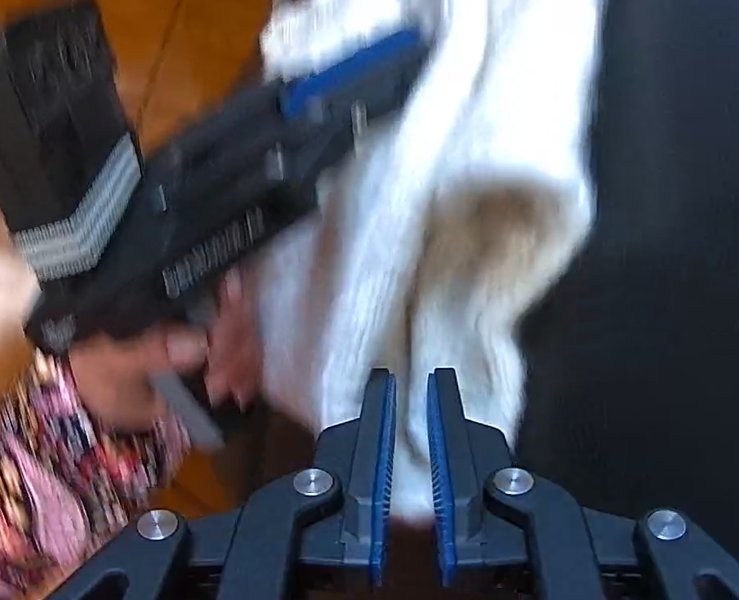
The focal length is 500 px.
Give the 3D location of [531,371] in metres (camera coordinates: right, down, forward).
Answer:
(0.041, 0.019, 0.123)

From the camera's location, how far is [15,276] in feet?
3.153

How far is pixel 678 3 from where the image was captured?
88mm

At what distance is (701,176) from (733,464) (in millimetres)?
58

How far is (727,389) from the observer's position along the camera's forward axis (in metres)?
0.075

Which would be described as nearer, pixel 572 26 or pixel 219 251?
pixel 572 26

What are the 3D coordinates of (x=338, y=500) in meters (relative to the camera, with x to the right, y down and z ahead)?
(-0.006, 0.034, 0.080)

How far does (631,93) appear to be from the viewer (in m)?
0.102

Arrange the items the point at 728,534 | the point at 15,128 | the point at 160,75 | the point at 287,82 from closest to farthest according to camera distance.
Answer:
1. the point at 728,534
2. the point at 15,128
3. the point at 287,82
4. the point at 160,75

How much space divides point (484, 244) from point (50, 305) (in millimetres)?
129

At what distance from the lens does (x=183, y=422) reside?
209 mm

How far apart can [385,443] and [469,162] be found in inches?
2.53

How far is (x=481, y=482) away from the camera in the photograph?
8.2cm

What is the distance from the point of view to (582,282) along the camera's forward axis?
112mm

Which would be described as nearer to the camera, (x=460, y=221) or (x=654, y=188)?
(x=654, y=188)

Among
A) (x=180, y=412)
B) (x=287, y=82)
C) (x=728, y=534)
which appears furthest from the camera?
(x=180, y=412)

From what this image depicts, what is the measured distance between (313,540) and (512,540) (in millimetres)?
31

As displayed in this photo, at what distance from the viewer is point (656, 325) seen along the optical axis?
0.301 feet

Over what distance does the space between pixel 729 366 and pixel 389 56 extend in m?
0.123

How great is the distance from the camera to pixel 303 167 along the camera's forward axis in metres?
0.132

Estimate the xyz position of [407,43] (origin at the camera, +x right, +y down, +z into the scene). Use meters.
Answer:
(0.011, -0.077, 0.138)

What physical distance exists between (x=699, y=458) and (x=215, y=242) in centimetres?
12.5

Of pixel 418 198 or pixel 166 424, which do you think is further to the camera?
pixel 166 424
